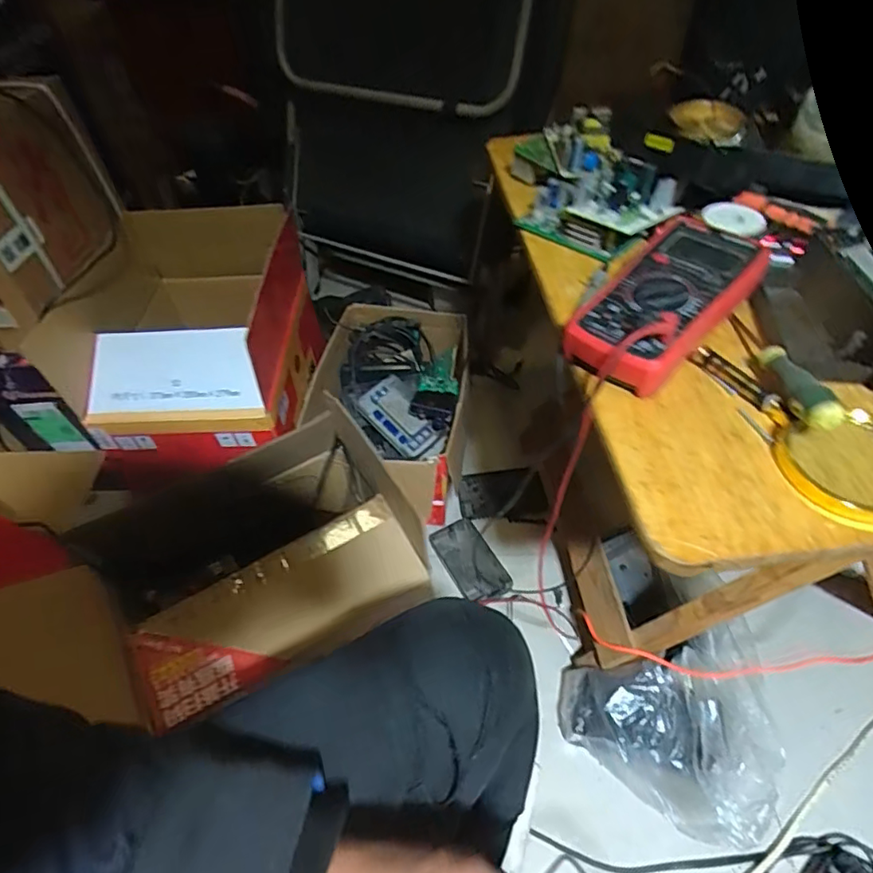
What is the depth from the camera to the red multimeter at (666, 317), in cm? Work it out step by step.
Opposite edges: (592, 373), (731, 235)
True size parallel to the image plane: about 16.3 cm
Apparent size = sqrt((731 - 592)^2 + (373 - 235)^2) = 196 px
Focal length: about 540 px
Distance = focal length * true size / apparent size = 540 * 16.3 / 196 = 44.9 cm
